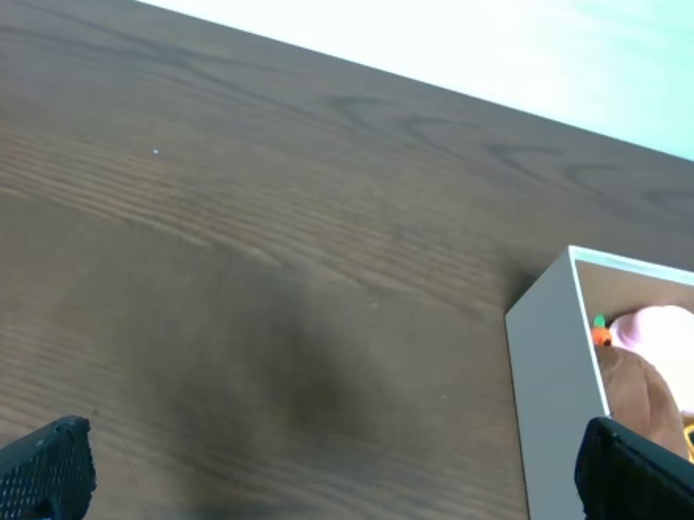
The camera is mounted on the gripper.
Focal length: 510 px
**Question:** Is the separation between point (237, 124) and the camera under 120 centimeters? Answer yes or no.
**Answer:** yes

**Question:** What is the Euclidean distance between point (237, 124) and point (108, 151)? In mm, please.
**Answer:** 131 millimeters

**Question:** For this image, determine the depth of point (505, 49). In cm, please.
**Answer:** 61.3 centimeters

